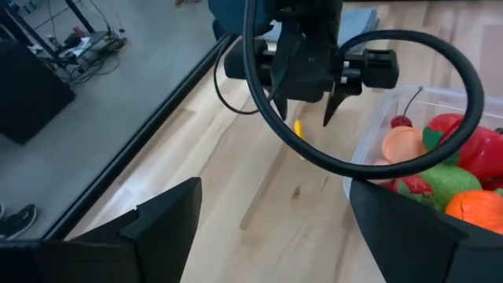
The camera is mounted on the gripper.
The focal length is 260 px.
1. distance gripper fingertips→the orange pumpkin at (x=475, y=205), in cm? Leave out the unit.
19.2
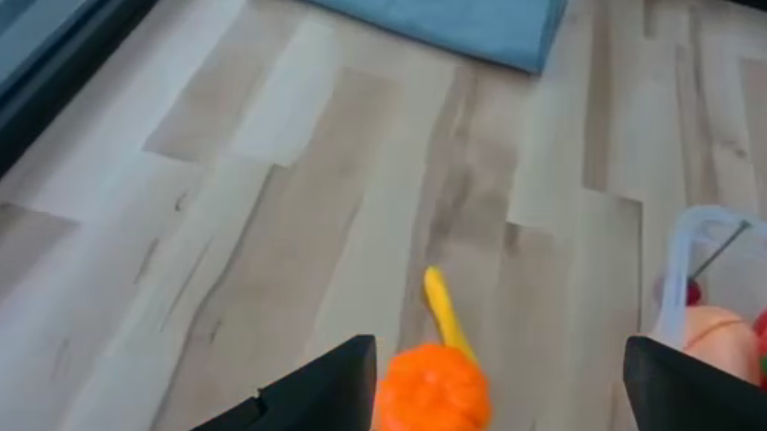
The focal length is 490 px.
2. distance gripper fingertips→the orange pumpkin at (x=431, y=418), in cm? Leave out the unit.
10.5
